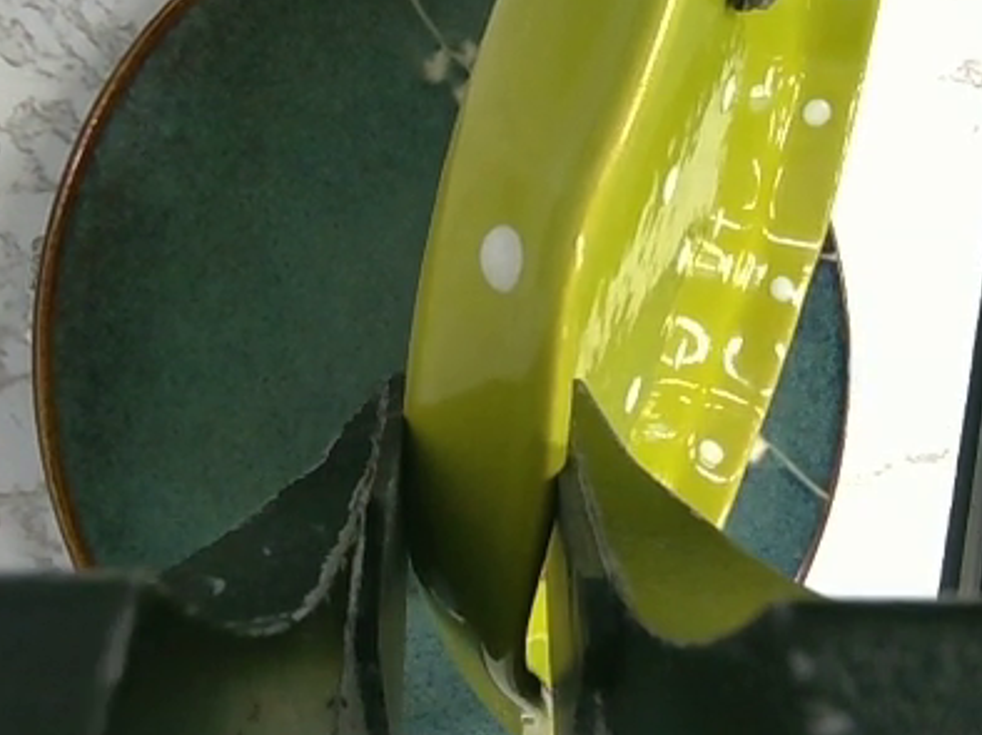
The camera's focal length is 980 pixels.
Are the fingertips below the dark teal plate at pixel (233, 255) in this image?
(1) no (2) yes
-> (2) yes
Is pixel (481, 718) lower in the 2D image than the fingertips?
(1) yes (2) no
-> (1) yes
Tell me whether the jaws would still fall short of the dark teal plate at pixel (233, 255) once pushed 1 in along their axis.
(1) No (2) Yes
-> (2) Yes
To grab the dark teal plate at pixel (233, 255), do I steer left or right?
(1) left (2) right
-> (1) left
